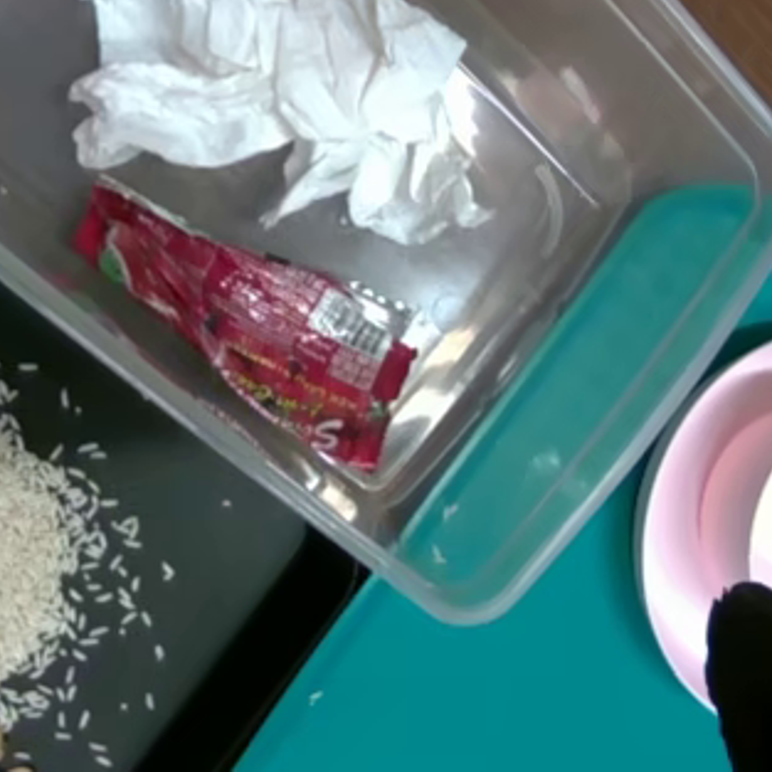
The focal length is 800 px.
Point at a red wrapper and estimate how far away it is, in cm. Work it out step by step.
Pixel: (255, 329)
Opposite edges: (91, 198), (387, 406)
Span in pixels = sqrt((387 - 91)^2 + (406 - 198)^2) = 362 px
Physical span: about 13.1 cm
Distance from the camera = focal length * physical span / span in pixels = 800 * 13.1 / 362 = 29.0 cm
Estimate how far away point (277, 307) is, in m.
0.301
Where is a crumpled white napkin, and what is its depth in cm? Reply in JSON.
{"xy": [277, 67], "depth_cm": 26.2}
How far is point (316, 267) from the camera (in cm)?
31.3
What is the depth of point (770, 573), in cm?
37.6
